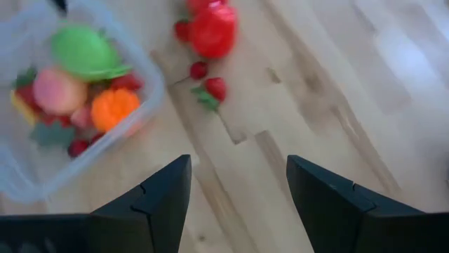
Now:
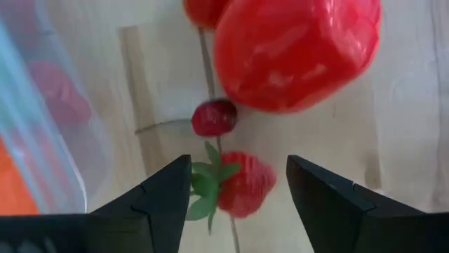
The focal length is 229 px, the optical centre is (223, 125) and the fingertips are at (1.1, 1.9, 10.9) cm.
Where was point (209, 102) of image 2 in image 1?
[194, 62]
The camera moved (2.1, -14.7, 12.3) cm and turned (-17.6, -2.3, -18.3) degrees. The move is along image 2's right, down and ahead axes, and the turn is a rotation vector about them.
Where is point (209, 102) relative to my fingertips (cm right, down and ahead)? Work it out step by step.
In image 1: (194, 62)
Lens distortion: small
Without the rotation = (194, 62) rotated by (17.6, 2.3, 18.3) degrees = (236, -28)
Shift in y = -28 - 102 = -130 px
Pixels from centre = -28 - 125 = -153 px
Depth = (focal length * move down - pixels from centre * move ahead) / shift = (229 * (-14.7) - (-153) * 12.3) / (-130) = (-3366.3 - (-1881.9)) / (-130) = -1484.4 / (-130) = 11.4 cm
Right of the camera = (x - centre x) * depth / focal length = (209 - 223) * 11.4 / 229 = -0.7 cm
Down from the camera = (y - centre y) * depth / focal length = (102 - 125) * 11.4 / 229 = -1.1 cm
From the fingertips = (right, down, depth) - fingertips = (-0.7, -1.1, 11.4) - (1.1, 1.9, 10.9) = (-1.8, -3.0, 0.5) cm
Between the fingers? no
